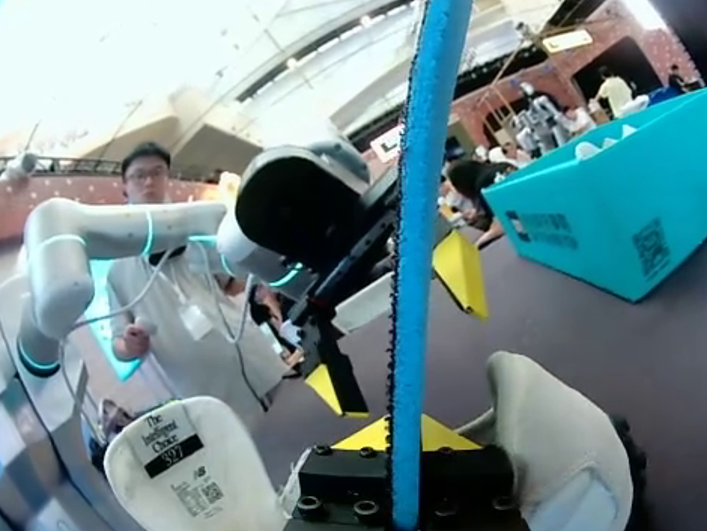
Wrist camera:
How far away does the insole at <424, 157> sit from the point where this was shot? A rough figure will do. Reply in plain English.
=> Its depth is about 5 centimetres.
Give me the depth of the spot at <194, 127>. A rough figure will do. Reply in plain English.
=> Around 488 centimetres.
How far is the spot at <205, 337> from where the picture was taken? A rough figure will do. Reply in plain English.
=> The spot at <205, 337> sits about 89 centimetres away.
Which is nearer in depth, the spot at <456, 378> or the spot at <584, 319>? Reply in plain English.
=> Going with the spot at <584, 319>.
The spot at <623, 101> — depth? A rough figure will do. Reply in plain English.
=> The camera is 284 centimetres from the spot at <623, 101>.
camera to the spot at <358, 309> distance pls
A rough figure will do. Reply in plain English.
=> Roughly 142 centimetres from the viewpoint.
